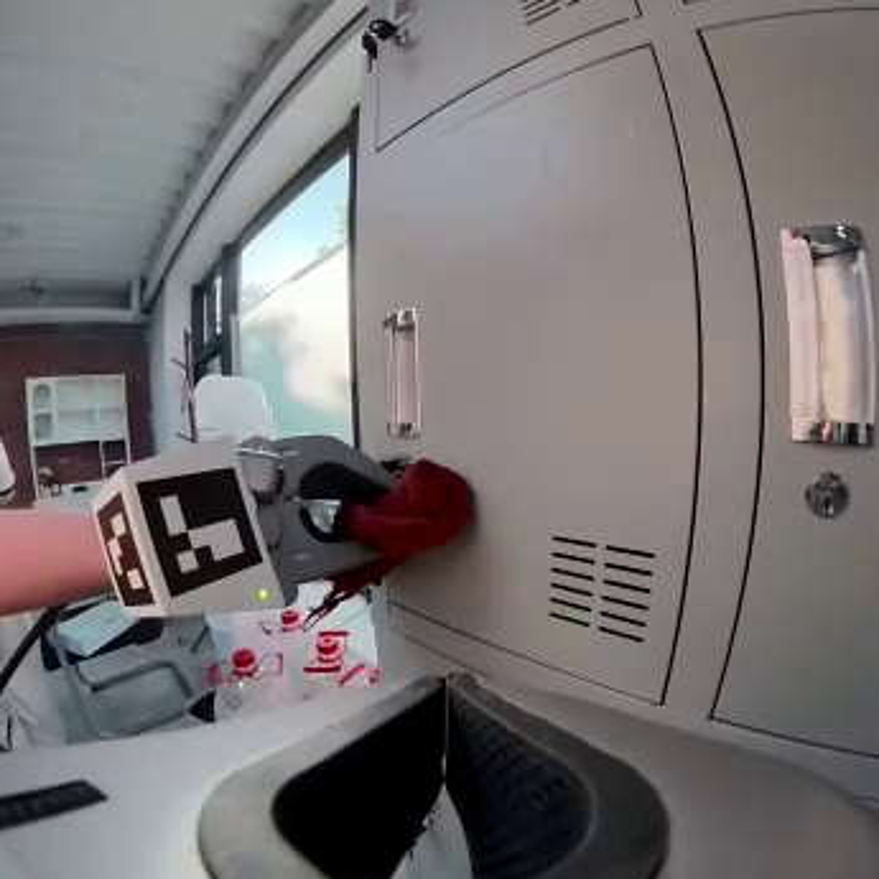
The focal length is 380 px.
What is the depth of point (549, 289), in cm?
22.4
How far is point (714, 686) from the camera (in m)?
0.186
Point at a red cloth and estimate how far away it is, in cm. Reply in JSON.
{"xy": [421, 513], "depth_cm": 26.1}
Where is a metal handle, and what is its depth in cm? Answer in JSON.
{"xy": [403, 322], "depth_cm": 30.8}
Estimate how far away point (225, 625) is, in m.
1.282
